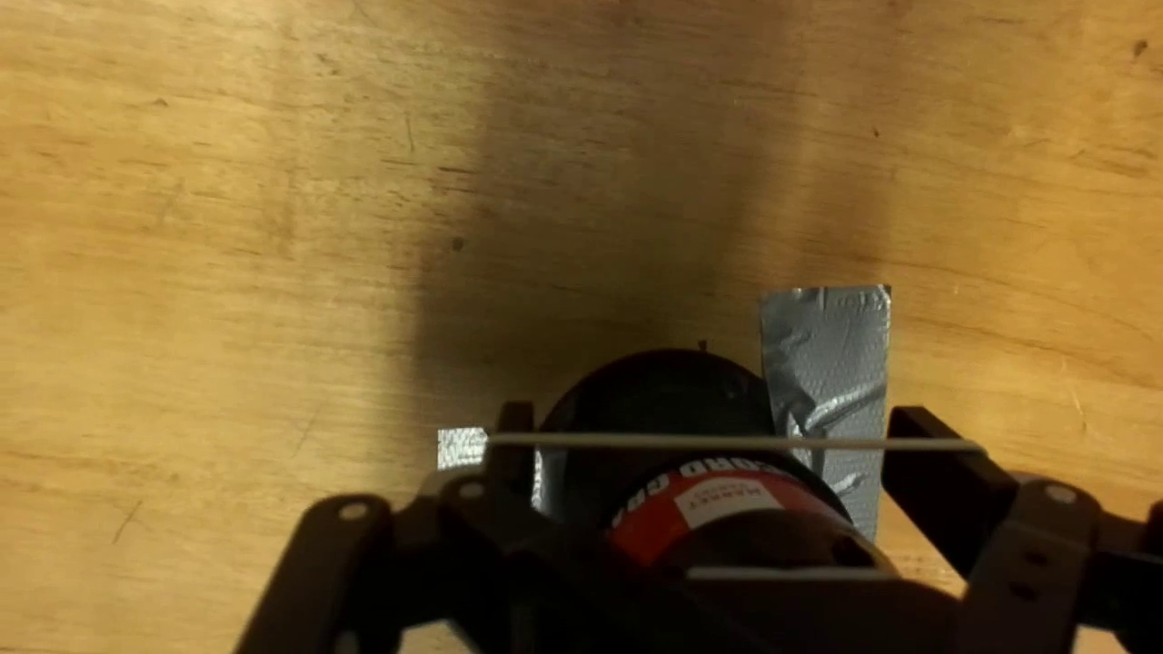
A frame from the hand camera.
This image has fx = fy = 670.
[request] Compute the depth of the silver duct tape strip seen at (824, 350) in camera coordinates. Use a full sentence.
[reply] The range from the camera to the silver duct tape strip seen at (824, 350) is 9.5 in.
